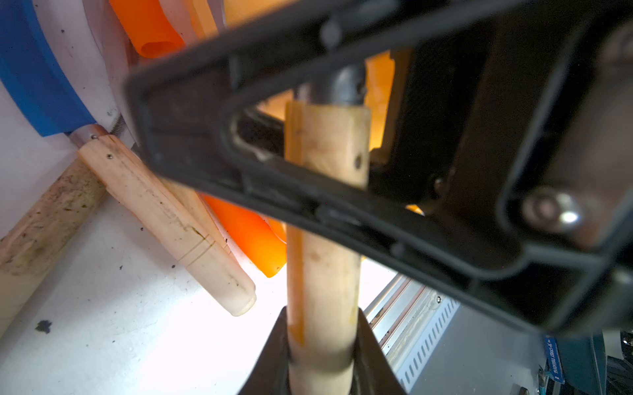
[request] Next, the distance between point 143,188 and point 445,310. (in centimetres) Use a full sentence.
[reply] Measured in 3D, the distance from point 143,188 to point 445,310 is 42.5 centimetres.
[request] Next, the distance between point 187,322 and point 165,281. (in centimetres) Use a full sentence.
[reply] Measured in 3D, the distance from point 187,322 to point 165,281 is 3.4 centimetres.
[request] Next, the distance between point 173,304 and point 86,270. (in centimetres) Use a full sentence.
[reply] Measured in 3D, the distance from point 173,304 to point 86,270 is 5.7 centimetres.
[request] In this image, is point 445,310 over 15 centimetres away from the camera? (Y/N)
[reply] Y.
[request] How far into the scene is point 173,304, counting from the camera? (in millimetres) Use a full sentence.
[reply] Measured from the camera, point 173,304 is 166 millimetres away.
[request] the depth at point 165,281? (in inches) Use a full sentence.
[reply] Point 165,281 lies at roughly 6.5 inches from the camera.
